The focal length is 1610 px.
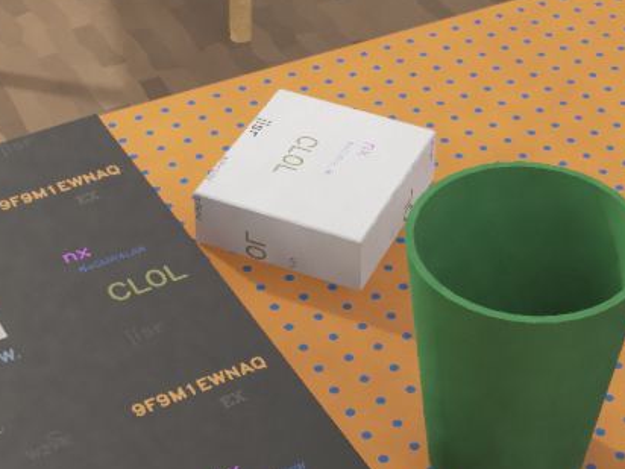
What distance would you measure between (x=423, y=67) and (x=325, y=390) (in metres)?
0.227

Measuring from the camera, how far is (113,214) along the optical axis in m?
0.630

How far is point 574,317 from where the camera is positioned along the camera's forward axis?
50.5 cm

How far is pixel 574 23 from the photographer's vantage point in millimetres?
829

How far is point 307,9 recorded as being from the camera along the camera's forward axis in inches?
85.64

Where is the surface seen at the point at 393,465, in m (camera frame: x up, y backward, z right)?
(-0.086, -0.600, 0.030)

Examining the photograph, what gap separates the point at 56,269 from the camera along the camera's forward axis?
0.606 meters

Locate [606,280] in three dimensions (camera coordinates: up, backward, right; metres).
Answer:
(-0.016, -0.565, 0.104)

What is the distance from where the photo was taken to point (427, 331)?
53.7 cm

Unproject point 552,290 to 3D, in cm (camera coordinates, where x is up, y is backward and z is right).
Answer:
(-2.1, -58.8, 8.8)

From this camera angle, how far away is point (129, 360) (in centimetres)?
56.9

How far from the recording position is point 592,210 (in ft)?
1.841

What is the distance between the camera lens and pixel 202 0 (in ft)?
7.191
